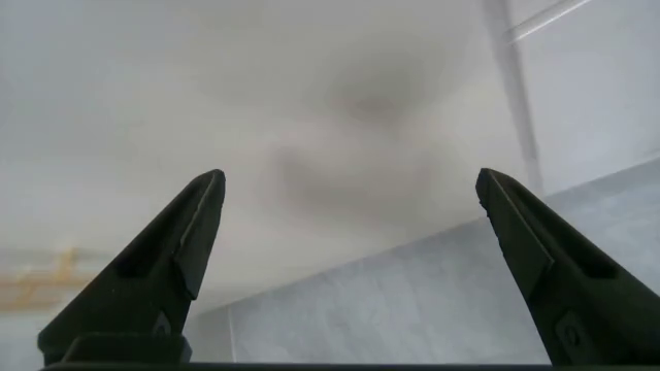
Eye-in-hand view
Prompt: From where this photo was taken, how far away is the point at (x=508, y=309)? Measure in inches. No need to be exact. Digits only.
Response: 24

Prompt: Report the depth value at the point at (x=497, y=333). Measure in inches. No need to be exact. Digits only.
Response: 24

Prompt: Please estimate how far the point at (x=508, y=309) lies from the point at (x=359, y=349). Measure in inches. No need to be exact. Digits only.
Response: 13

Prompt: What is the depth value of the point at (x=359, y=349)? Measure in inches. No need to be exact. Digits only.
Response: 30

